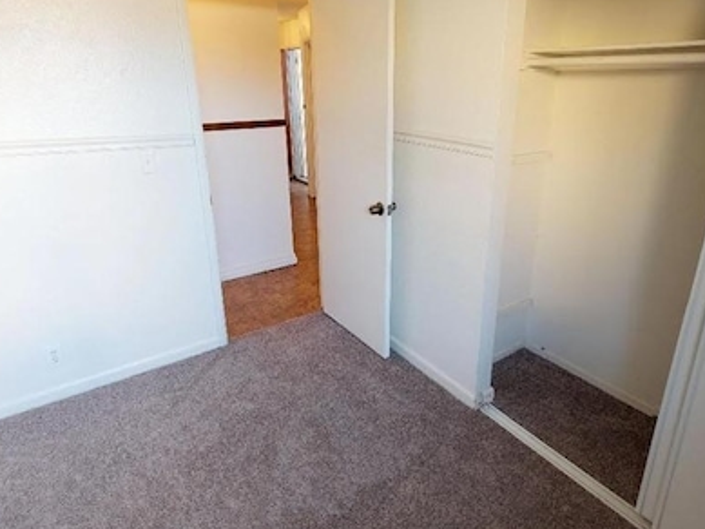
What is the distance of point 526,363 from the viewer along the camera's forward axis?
2606 millimetres

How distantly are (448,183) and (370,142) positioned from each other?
0.46 m

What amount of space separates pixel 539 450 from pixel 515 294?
853 millimetres

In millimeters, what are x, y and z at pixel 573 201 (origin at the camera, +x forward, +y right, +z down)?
(2291, 1103, -311)

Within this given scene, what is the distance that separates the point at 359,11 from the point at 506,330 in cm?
180

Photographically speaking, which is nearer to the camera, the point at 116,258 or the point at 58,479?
the point at 58,479

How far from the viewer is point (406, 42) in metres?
2.16

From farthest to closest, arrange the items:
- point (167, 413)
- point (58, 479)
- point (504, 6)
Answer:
point (167, 413) → point (58, 479) → point (504, 6)

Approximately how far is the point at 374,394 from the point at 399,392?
128 mm

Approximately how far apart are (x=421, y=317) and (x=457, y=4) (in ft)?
4.84

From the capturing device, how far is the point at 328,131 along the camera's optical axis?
266cm

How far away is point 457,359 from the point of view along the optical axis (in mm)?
2311

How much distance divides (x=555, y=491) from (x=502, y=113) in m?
1.46

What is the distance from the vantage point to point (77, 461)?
2059 millimetres

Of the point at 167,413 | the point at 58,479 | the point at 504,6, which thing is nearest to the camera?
the point at 504,6

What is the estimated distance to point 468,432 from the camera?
211 centimetres

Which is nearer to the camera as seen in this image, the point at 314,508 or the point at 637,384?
the point at 314,508

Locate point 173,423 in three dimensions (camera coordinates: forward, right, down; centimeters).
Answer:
(226, -81, 73)

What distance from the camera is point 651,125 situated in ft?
6.24

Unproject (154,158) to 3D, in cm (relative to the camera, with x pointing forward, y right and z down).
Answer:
(235, -95, -52)

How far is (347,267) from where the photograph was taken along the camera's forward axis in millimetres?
2814

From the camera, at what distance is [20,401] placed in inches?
92.5

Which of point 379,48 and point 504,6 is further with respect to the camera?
point 379,48
